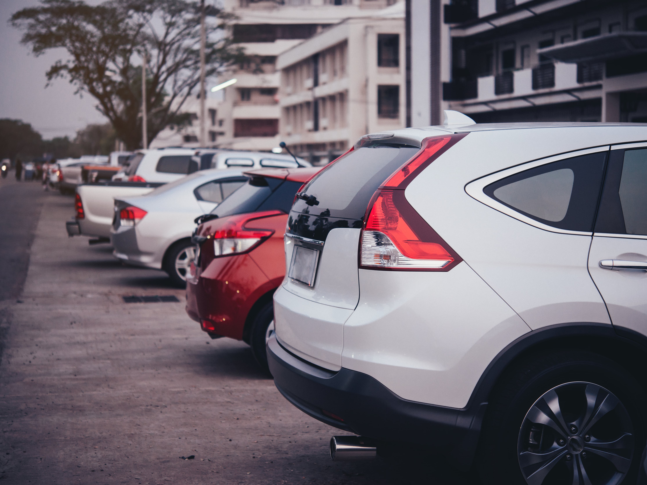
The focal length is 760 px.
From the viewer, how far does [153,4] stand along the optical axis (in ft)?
144

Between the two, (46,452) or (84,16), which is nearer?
(46,452)

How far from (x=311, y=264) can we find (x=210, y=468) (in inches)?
51.8

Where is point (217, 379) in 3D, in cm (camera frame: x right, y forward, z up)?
(-85, 614, -110)

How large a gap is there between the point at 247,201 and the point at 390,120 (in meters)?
45.6

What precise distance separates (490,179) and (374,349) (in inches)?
35.1

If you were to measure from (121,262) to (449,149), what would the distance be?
28.0 ft

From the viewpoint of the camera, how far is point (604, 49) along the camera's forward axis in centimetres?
1939

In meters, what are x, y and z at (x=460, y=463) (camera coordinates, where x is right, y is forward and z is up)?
(0.58, 3.20, -0.93)

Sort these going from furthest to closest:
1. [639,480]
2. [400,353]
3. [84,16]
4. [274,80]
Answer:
[274,80], [84,16], [400,353], [639,480]

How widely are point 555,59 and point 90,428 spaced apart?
23.9 metres

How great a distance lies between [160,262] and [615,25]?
868 inches

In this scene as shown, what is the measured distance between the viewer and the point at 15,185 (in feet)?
185

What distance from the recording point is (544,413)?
3233mm

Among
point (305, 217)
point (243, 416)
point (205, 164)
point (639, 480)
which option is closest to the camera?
point (639, 480)

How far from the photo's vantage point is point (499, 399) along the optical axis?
10.5ft

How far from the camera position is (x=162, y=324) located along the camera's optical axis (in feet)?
27.4

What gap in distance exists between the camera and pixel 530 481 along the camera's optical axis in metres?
3.27

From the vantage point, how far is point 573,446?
3301mm

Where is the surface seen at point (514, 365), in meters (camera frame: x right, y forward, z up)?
(0.81, 3.24, -0.53)

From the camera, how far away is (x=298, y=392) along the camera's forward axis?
11.7ft

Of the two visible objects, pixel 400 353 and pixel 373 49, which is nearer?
pixel 400 353

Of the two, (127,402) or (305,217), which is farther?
(127,402)
